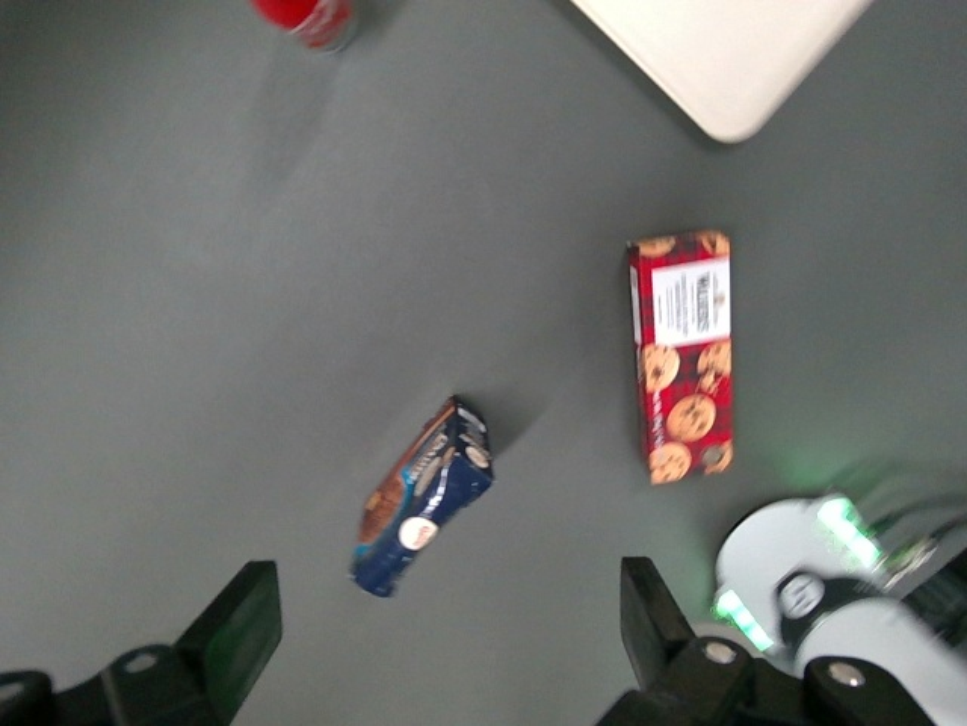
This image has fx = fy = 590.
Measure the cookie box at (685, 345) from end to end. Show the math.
Actual size ≈ 21.1 cm
Opposite edges: (678, 235), (694, 470)
Size in pixels = sqrt((694 - 678)^2 + (470 - 235)^2) = 236 px
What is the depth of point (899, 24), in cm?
45.9
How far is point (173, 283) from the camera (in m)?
0.485
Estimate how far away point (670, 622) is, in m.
0.115
